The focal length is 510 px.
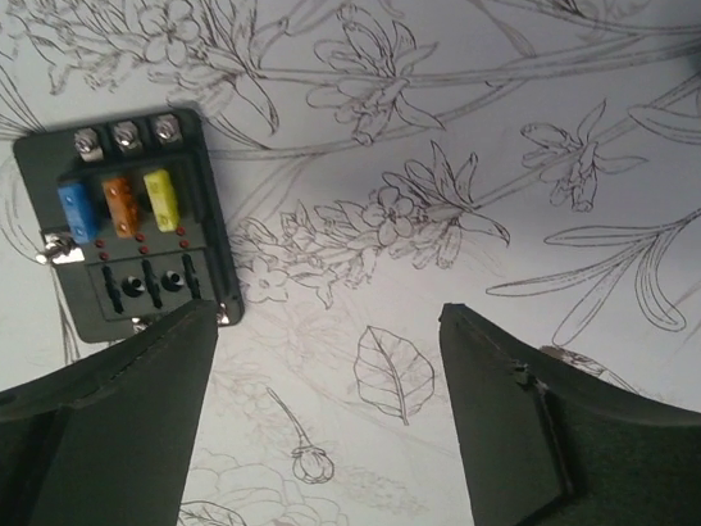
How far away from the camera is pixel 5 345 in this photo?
0.699 feet

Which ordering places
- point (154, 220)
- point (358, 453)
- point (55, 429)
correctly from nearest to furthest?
point (55, 429) < point (154, 220) < point (358, 453)

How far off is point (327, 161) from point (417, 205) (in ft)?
0.12

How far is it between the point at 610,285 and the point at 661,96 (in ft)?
0.23

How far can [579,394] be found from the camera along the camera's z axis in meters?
0.08

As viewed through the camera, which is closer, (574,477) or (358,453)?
(574,477)

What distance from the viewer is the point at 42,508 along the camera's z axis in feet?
0.21

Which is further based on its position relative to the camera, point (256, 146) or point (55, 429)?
point (256, 146)

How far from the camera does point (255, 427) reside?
0.23 meters

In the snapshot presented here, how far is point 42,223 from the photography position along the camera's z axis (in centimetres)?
18.9

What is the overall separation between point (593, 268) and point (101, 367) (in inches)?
7.01

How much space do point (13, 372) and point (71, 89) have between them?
0.13 metres

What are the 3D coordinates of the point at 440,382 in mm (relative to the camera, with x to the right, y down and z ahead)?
(38, 51, 217)

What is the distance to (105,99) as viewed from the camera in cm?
17.8

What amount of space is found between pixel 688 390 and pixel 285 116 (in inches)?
7.95

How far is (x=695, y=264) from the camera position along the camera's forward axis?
0.20 m

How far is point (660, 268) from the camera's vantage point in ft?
0.65

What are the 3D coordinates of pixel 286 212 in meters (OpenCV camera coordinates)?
(-0.025, -0.019, 0.192)

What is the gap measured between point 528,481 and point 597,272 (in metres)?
0.13

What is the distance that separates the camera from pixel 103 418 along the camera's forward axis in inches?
3.05

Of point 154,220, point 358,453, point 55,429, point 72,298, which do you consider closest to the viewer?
point 55,429

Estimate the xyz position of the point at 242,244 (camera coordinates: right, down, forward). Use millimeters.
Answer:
(-42, -7, 197)
